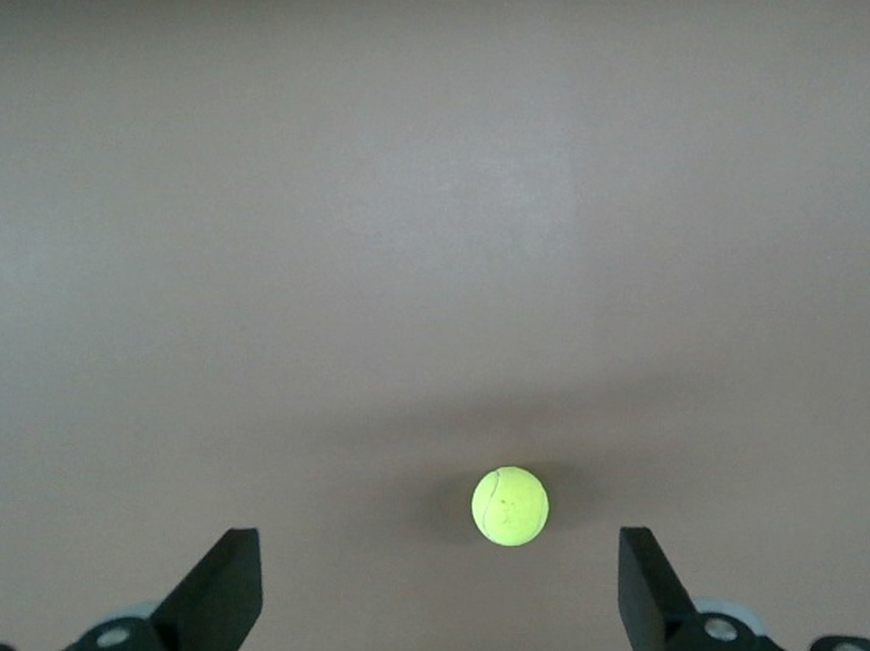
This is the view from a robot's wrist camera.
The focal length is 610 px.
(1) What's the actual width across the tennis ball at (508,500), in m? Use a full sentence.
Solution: The breadth of the tennis ball at (508,500) is about 0.064 m.
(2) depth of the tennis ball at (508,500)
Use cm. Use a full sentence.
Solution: The camera sees the tennis ball at (508,500) at a depth of 50.2 cm.
